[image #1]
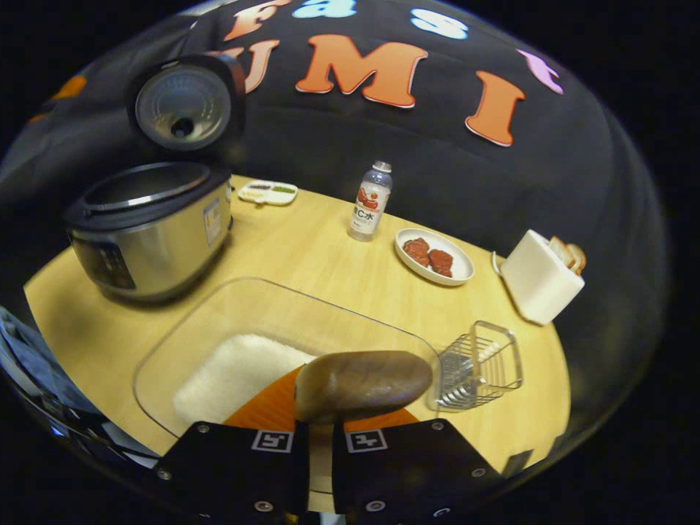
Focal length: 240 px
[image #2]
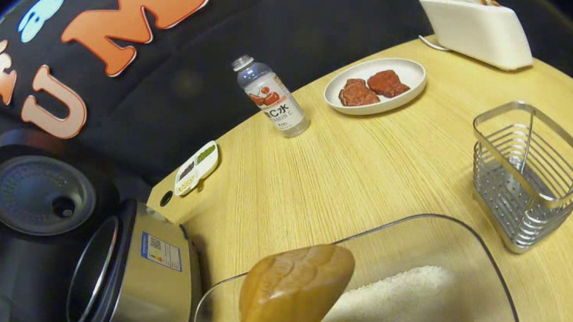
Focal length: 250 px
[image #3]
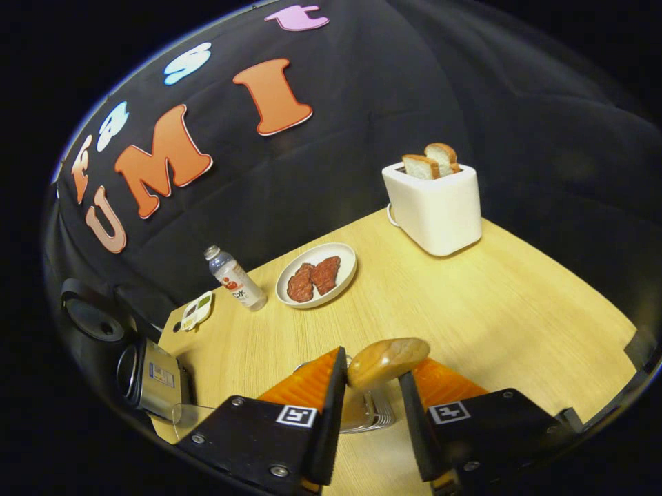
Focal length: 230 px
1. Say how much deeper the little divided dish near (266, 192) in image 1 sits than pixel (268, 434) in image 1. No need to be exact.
Approximately 0.59 metres
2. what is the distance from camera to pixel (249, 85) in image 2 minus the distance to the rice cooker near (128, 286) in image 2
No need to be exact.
Approximately 0.22 metres
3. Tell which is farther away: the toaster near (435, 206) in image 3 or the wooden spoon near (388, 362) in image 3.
The toaster
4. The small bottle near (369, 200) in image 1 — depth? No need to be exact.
Approximately 0.46 metres
